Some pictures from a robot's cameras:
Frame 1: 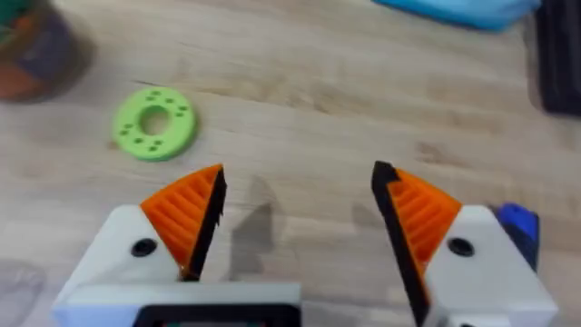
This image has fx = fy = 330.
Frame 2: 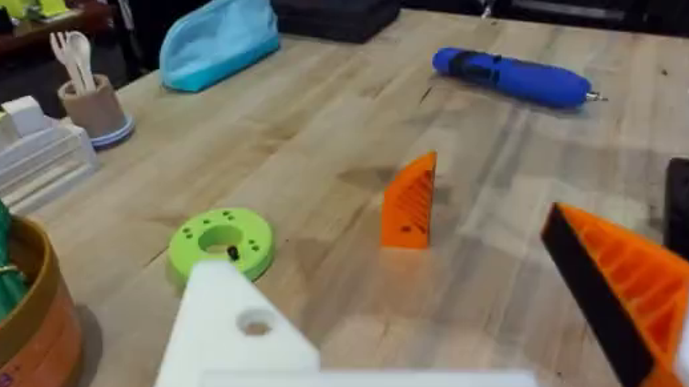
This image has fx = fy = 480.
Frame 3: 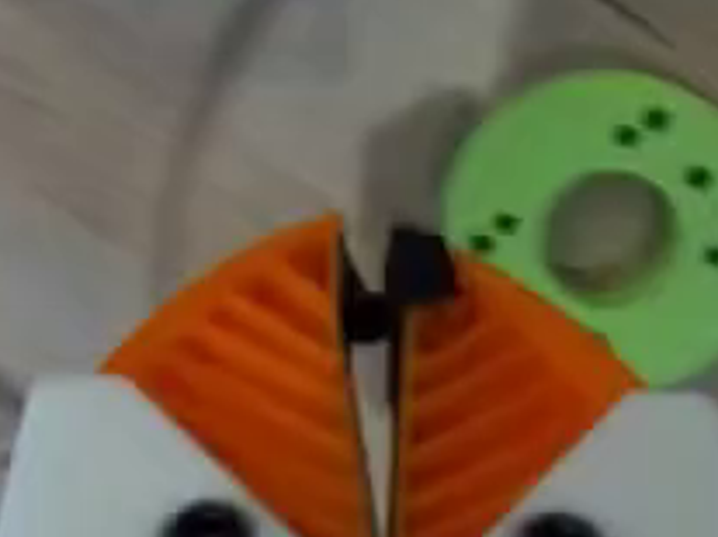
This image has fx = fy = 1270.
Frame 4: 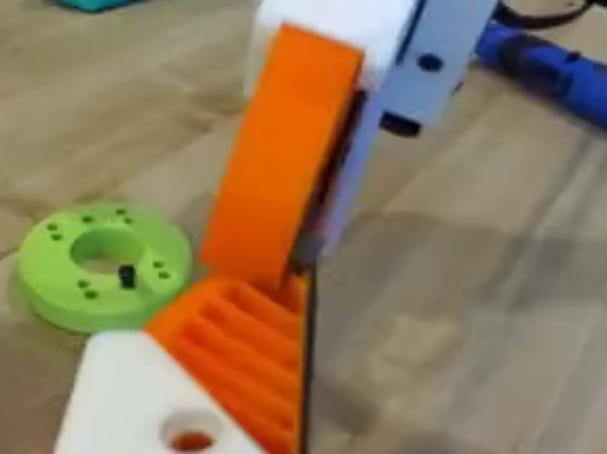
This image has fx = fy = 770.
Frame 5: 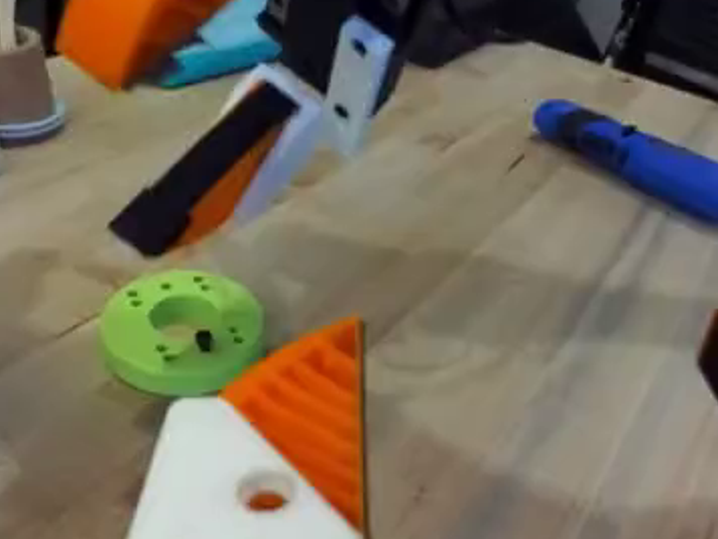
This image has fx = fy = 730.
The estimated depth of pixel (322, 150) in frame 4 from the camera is 143 millimeters.
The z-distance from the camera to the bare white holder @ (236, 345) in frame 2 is 100 millimeters.
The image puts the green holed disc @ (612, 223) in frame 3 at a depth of 352 millimeters.
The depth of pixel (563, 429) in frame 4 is 373 millimeters.
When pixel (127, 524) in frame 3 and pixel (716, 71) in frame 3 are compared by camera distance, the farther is pixel (716, 71) in frame 3.
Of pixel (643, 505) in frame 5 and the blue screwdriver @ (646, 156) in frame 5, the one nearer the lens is pixel (643, 505) in frame 5.
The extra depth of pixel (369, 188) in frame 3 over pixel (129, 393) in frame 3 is 199 millimeters.
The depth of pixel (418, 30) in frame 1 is 480 millimeters.
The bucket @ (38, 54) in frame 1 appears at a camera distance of 344 millimeters.
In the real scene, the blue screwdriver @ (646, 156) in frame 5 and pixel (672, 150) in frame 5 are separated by 21 millimeters, point to point.
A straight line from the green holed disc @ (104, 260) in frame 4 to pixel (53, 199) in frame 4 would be 68 millimeters long.
